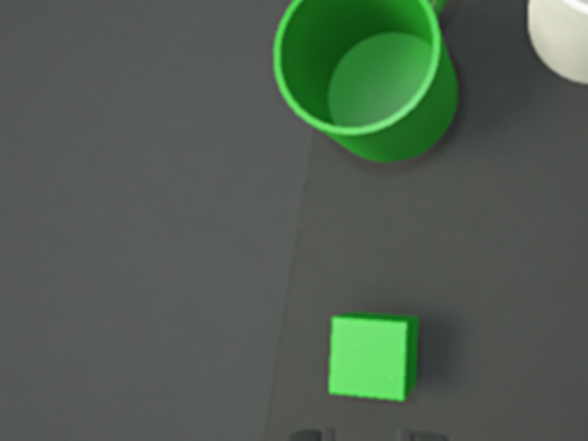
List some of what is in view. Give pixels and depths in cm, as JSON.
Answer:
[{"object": "mug", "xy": [371, 57], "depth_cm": 42.5}, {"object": "block", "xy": [373, 354], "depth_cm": 37.1}]

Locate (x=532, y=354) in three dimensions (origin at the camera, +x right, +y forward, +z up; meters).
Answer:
(0.146, 0.382, -0.082)

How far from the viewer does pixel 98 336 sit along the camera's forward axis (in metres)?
1.364

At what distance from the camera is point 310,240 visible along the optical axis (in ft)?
1.428

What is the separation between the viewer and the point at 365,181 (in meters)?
0.425

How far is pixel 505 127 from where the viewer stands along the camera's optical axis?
39.6 cm

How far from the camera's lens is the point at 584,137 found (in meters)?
0.380

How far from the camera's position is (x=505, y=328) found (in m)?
0.389

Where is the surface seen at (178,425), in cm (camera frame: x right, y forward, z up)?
(-22.3, 129.2, -40.2)

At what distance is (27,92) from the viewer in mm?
1462

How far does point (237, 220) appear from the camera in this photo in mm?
1277

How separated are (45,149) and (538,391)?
4.194 feet
